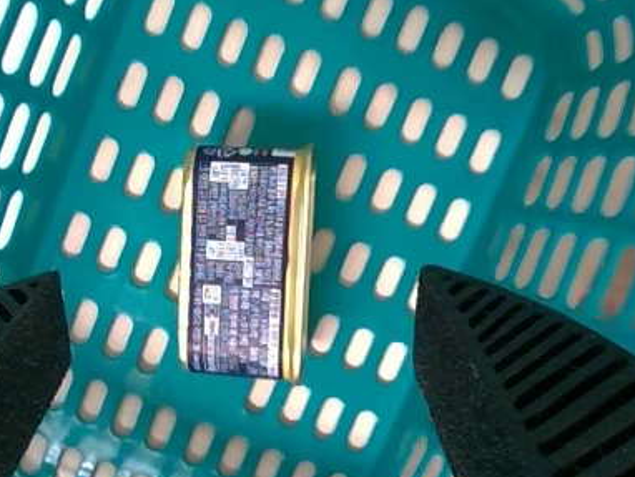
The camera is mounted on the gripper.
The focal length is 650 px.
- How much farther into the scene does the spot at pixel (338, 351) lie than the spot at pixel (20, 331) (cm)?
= 20.4
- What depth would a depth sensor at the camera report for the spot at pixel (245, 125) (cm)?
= 30.5
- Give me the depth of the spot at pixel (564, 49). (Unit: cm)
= 29.9
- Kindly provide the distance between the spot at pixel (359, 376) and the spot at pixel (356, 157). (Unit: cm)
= 10.6
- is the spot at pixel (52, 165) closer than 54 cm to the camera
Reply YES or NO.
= YES
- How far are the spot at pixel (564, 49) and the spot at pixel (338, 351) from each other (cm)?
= 17.2
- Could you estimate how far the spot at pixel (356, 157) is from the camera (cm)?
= 30.9
